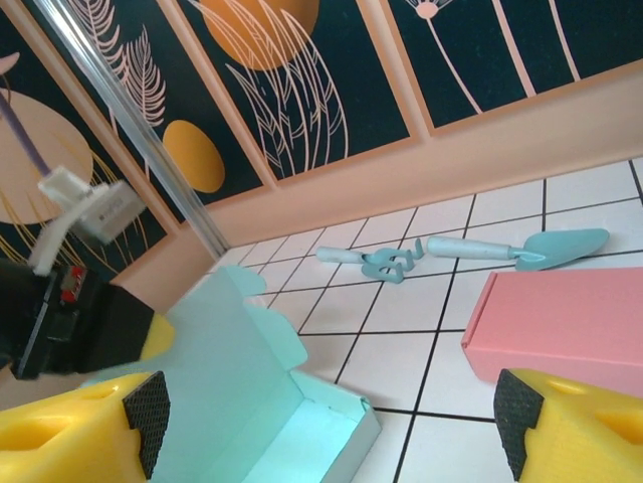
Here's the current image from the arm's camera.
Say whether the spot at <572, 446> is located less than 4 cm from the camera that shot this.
No.
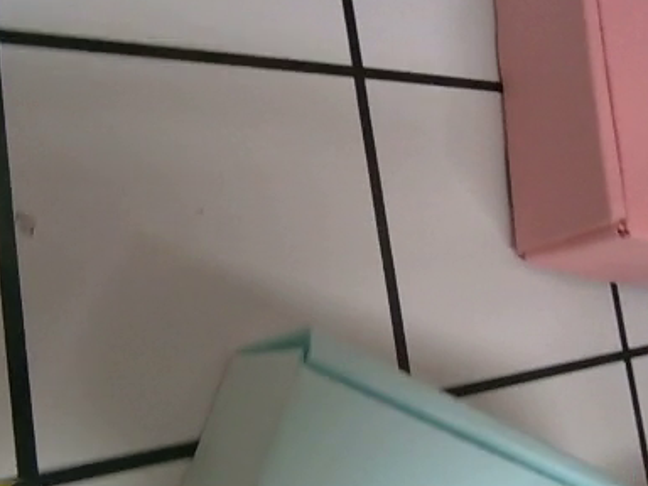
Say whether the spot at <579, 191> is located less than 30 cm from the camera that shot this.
Yes.
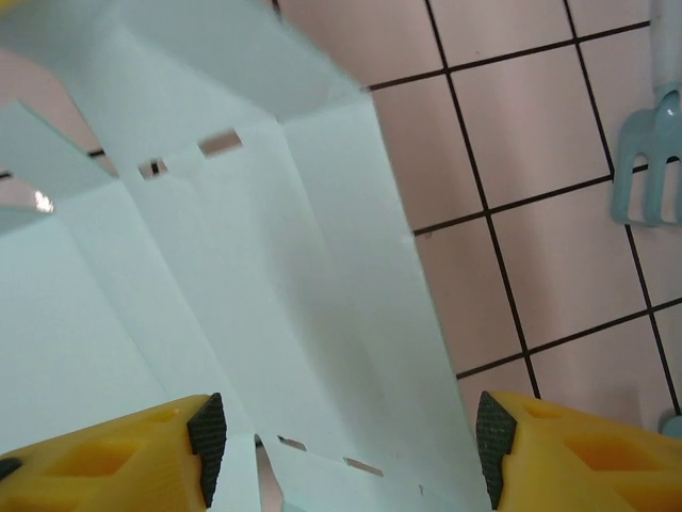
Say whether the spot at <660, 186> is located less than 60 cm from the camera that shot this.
Yes.
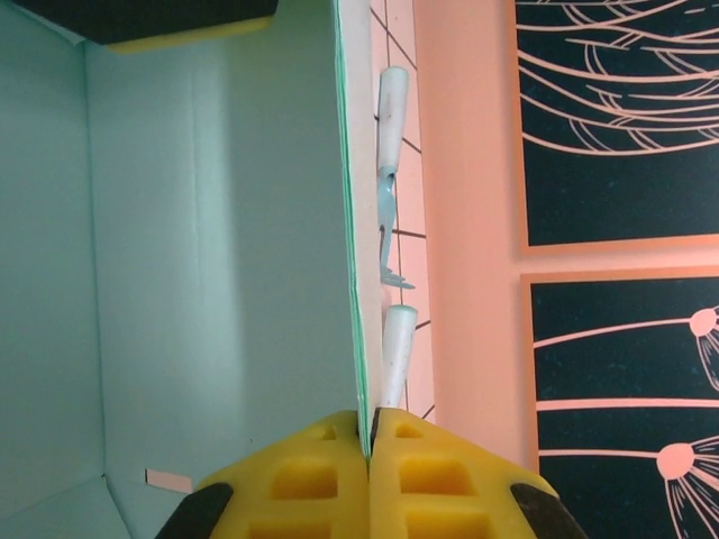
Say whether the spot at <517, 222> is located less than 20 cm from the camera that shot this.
No.
